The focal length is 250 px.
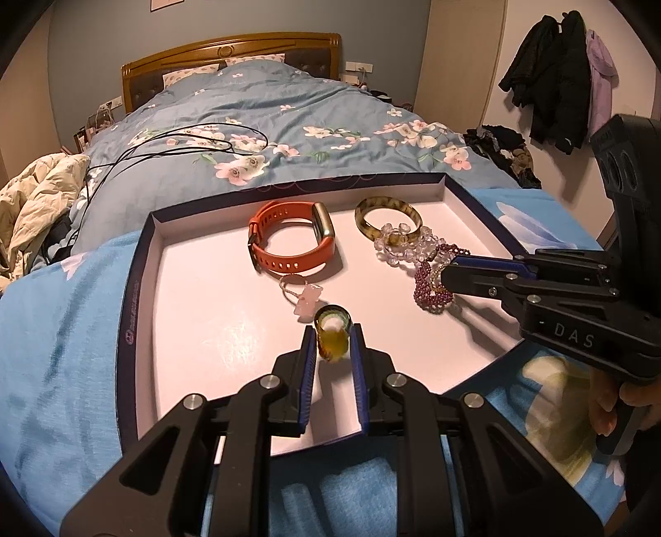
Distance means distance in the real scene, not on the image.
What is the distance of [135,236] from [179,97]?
5.055 feet

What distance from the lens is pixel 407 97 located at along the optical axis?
2.057 meters

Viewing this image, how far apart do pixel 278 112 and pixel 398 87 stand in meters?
1.825

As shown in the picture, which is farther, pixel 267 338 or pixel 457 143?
pixel 457 143

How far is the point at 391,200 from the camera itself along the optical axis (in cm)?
23.7

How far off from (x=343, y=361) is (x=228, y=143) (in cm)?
59.0

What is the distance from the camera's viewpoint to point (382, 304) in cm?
16.6

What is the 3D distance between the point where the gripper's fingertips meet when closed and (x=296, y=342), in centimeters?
2.6

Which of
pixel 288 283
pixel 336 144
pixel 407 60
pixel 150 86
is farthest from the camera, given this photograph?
pixel 407 60

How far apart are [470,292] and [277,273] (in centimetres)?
12.8

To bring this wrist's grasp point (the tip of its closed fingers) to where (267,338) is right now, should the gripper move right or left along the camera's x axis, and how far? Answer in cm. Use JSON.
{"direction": "left", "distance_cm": 3.8}

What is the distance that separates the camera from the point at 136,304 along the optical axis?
12.3 centimetres

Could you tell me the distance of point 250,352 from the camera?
13.6 cm

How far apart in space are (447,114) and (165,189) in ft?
7.386

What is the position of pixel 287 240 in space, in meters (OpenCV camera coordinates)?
(-0.035, -0.021, 0.198)

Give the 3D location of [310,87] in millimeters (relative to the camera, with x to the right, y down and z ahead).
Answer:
(-105, -875, 1013)

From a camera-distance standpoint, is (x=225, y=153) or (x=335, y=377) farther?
(x=225, y=153)

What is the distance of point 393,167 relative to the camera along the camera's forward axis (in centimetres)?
55.9

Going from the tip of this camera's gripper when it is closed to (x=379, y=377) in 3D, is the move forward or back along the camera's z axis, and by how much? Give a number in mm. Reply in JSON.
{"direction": "back", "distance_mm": 45}

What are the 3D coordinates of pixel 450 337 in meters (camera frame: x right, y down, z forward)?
(0.078, 0.046, 0.152)

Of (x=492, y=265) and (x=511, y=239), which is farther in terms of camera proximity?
(x=511, y=239)

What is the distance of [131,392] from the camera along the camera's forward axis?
88 mm

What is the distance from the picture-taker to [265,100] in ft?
2.763

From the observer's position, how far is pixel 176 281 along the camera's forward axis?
0.162 m

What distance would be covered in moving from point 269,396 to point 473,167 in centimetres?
71.8

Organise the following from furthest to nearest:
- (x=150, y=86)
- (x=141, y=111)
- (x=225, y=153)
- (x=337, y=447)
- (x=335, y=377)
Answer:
(x=150, y=86)
(x=141, y=111)
(x=225, y=153)
(x=335, y=377)
(x=337, y=447)

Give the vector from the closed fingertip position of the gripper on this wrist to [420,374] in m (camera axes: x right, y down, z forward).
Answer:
(0.052, 0.028, 0.003)
